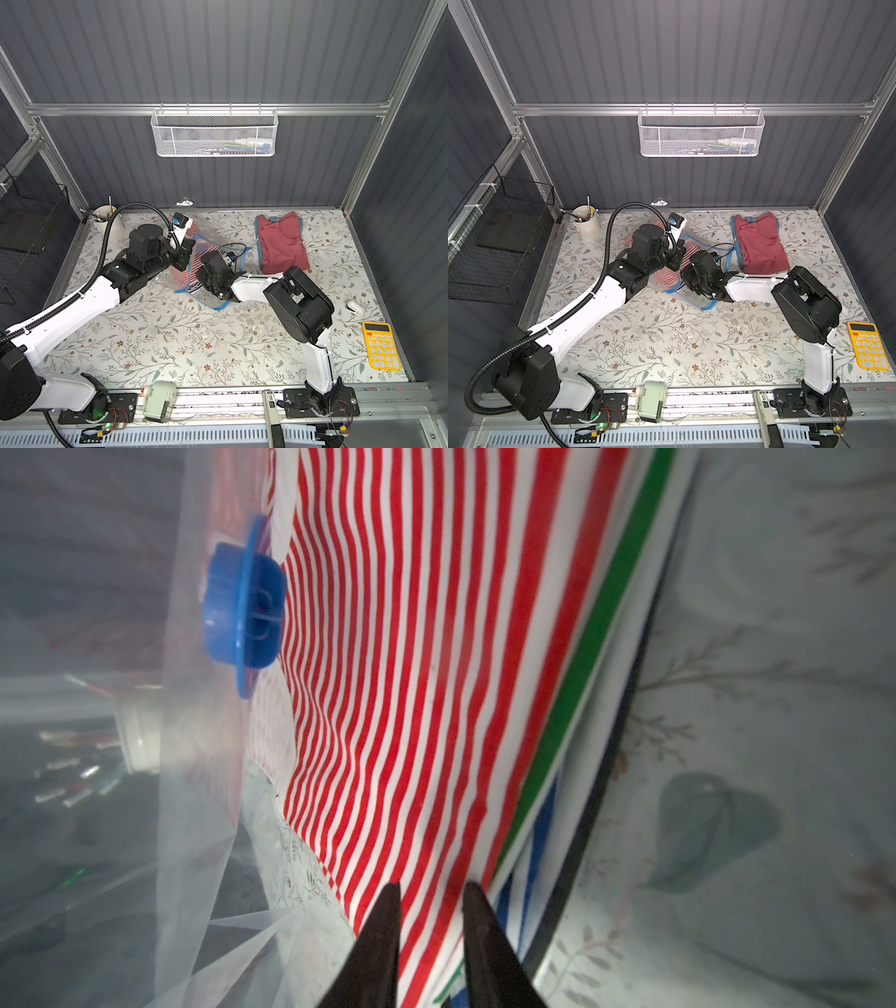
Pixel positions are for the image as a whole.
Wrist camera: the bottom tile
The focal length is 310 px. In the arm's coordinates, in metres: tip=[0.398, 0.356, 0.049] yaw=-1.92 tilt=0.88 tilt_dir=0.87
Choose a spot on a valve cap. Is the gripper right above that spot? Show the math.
Valve cap: at (243, 604)
Where the gripper would land: (458, 887)
Error right in the picture ≈ -0.038 m
Error up in the picture ≈ 0.080 m
Picture right, in the arm's axes = (cos(yaw), sin(yaw)) = (cos(-1.92), sin(-1.92)) = (-0.342, -0.940)
Picture up, in the arm's axes = (-sin(yaw), cos(yaw)) = (0.940, -0.342)
Move = error right × picture right + error up × picture up = -0.038 × (-0.342, -0.940) + 0.080 × (0.940, -0.342) = (0.088, 0.008) m
New position = tip + move = (0.398, 0.356) + (0.088, 0.008) = (0.486, 0.364) m
Distance to move = √(0.088² + 0.008²) = 0.088 m
Lined up (within 0.02 m)? 0.088 ≥ 0.02, so no
